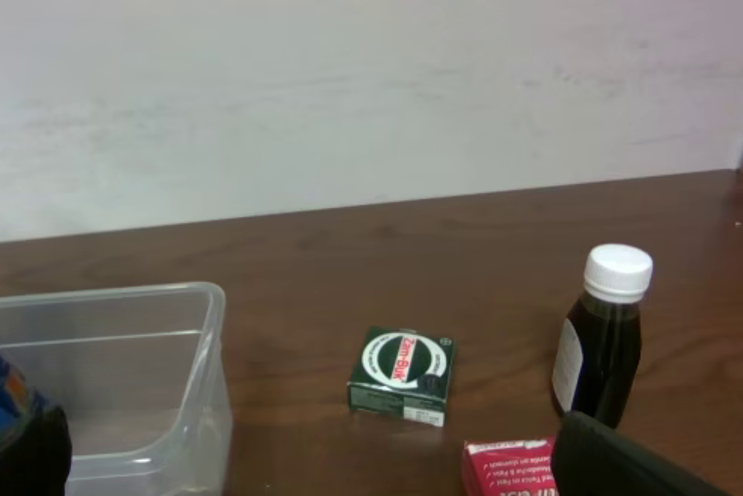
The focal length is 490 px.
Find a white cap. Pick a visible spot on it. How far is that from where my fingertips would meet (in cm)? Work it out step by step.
Where the fingertips would meet: at (309, 449), depth: about 9.5 cm
White cap: at (618, 272), depth: about 24.7 cm
Ahead = object depth - fingertip depth = 24.7 - 9.5 = 15.2 cm
Right of the fingertips: about 15.7 cm
Down from the fingertips: about -3.3 cm
Distance = sqrt(ahead^2 + right^2 + down^2) = sqrt(15.2^2 + 15.7^2 + (-3.3)^2) = 22.1 cm
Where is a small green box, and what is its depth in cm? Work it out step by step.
Position in the image: (400, 377)
Edges: (356, 365), (448, 383)
Span in pixels = sqrt((448 - 356)^2 + (383 - 365)^2) = 94 px
Actual span: about 5.9 cm
Distance from the camera = focal length * actual span / span in pixels = 490 * 5.9 / 94 = 30.8 cm
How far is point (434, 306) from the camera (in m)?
0.414
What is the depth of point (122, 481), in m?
0.190
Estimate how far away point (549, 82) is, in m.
0.547
